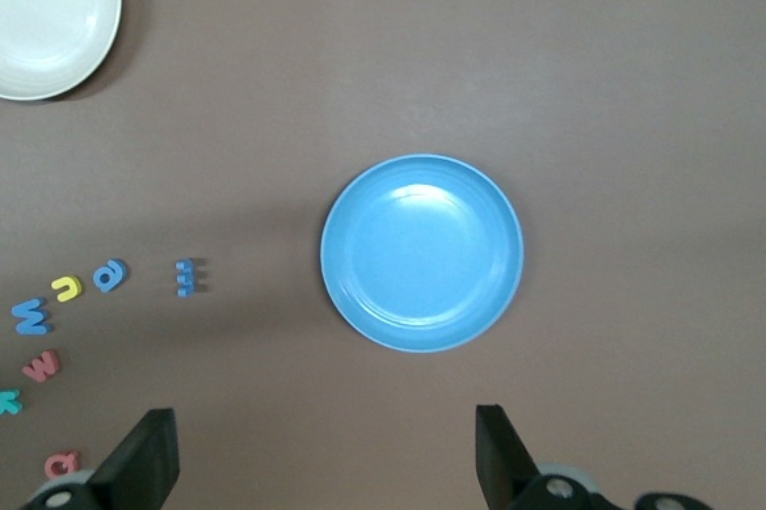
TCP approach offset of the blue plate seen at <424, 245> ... 35.3 centimetres
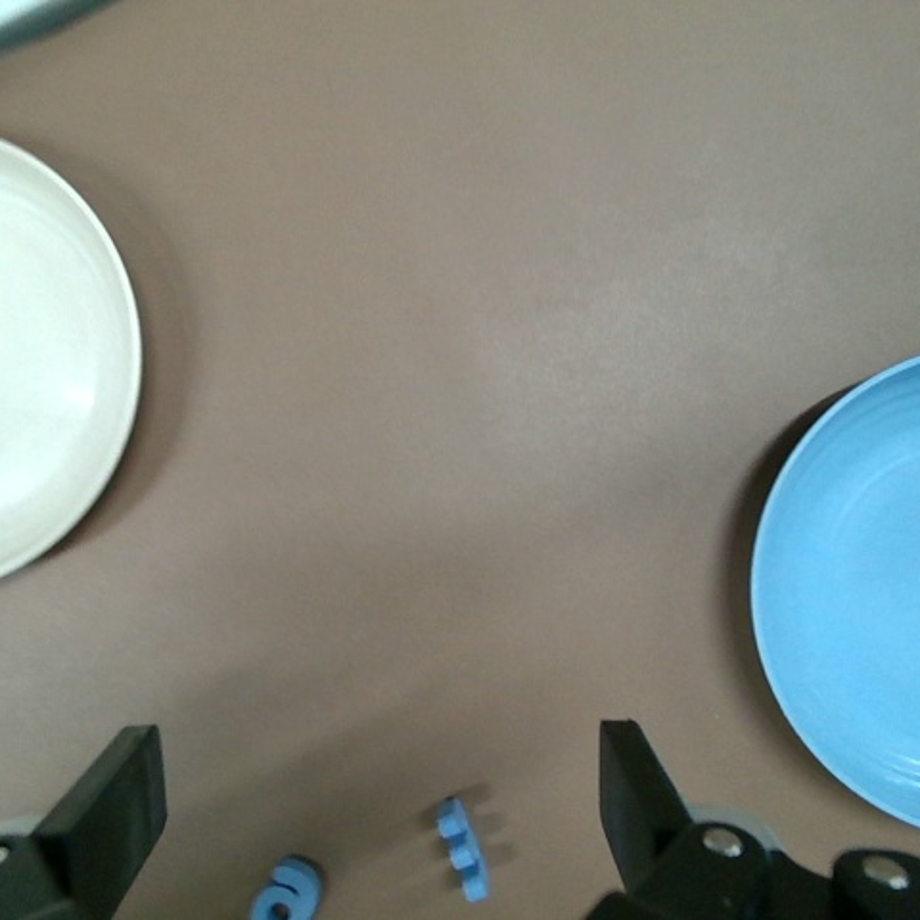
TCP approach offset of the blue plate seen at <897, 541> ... 14.9 centimetres
